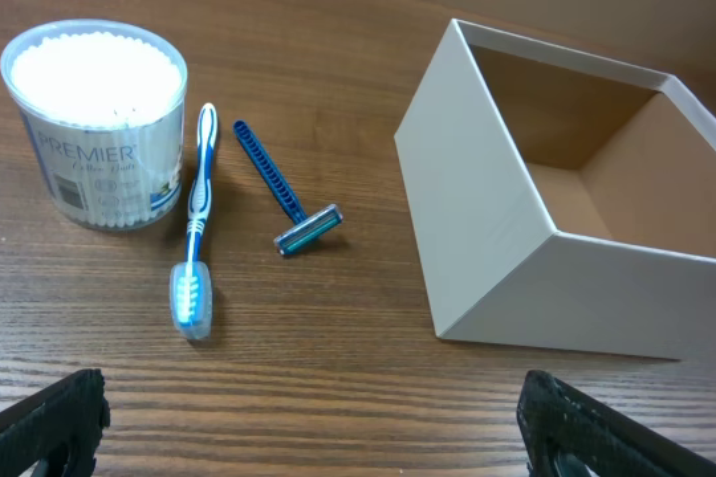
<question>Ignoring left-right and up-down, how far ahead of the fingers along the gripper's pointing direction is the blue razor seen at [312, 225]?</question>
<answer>approximately 16.8 centimeters</answer>
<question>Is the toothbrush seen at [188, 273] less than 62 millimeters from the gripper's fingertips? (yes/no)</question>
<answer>no</answer>
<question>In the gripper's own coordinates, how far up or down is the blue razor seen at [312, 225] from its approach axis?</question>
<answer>3.5 centimeters down</answer>
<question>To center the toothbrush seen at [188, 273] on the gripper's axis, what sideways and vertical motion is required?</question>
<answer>6.2 centimeters left, then 3.7 centimeters down</answer>
